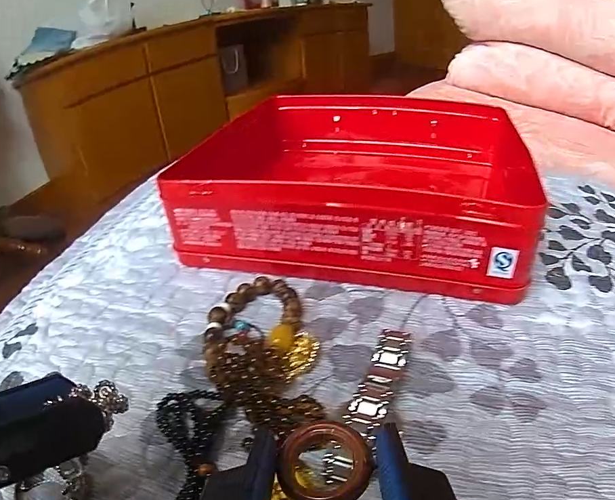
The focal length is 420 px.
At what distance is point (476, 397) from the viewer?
0.180m

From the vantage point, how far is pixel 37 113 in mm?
1412

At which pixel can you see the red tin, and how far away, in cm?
(360, 206), 22.6 cm

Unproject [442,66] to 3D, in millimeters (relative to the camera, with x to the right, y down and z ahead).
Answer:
(1248, -1814, 3600)

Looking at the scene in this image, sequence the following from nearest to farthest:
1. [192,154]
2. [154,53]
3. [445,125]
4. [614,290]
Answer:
1. [614,290]
2. [192,154]
3. [445,125]
4. [154,53]

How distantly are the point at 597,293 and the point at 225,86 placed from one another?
6.336 ft

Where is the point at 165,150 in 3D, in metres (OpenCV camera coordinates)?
(-0.600, -0.441, 1.682)

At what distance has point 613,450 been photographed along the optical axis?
14.1cm

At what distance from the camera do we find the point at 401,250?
234mm

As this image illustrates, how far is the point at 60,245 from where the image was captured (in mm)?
1388

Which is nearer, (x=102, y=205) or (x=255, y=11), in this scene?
(x=102, y=205)

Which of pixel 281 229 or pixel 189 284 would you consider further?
pixel 189 284

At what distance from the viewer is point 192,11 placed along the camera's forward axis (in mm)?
2006

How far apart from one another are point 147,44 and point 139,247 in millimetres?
1479

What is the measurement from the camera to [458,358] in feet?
0.662

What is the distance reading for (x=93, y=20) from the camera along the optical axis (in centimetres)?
131.4

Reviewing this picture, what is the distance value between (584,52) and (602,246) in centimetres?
66.9

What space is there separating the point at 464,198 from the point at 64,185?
1.811 metres

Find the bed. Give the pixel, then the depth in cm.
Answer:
(563, 383), 17.8 cm

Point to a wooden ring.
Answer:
[324,465]
